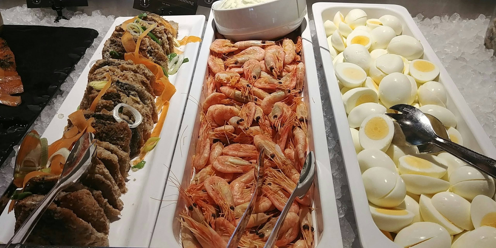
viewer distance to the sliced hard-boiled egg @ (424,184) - 0.377 m
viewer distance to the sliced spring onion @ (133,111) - 0.473 m
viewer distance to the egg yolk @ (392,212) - 0.366 m
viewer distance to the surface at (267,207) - 0.391 m
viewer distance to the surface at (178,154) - 0.430 m
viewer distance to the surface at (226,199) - 0.394 m
